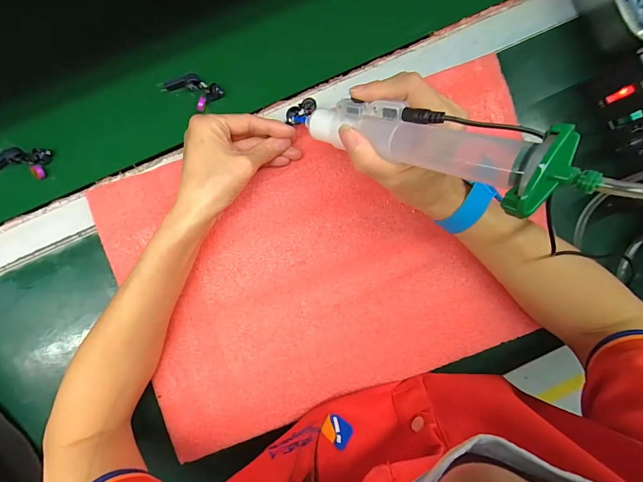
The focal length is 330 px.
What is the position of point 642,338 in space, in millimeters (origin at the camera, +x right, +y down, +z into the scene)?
(228, 70, 235)

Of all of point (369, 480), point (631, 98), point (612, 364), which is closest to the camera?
point (369, 480)

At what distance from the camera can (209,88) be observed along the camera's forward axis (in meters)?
0.31

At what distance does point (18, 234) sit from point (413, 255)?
1.235 feet

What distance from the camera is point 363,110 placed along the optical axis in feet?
0.71

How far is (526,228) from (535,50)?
0.663 feet

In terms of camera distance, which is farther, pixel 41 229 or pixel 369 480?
pixel 41 229

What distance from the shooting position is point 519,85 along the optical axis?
1.120ft

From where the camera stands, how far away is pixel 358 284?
310 millimetres

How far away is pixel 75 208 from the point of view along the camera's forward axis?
0.30m

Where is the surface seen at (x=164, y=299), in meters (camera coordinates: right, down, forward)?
(-0.128, 0.048, 0.263)

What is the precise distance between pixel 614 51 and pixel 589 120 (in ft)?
0.19

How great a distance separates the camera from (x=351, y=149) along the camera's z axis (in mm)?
215

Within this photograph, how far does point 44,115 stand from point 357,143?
0.30 m

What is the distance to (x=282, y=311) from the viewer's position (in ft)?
1.00

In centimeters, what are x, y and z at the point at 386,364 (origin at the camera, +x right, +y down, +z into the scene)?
(6.1, 11.7, 30.9)

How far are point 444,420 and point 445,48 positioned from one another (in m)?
0.34

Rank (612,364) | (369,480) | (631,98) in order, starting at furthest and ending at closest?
(631,98) > (612,364) > (369,480)

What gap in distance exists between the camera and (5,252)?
0.30m

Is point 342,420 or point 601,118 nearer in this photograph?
point 342,420

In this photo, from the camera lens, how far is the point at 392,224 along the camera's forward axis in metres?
0.31

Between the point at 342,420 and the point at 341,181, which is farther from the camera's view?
the point at 341,181

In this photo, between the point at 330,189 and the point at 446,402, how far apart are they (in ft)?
0.68
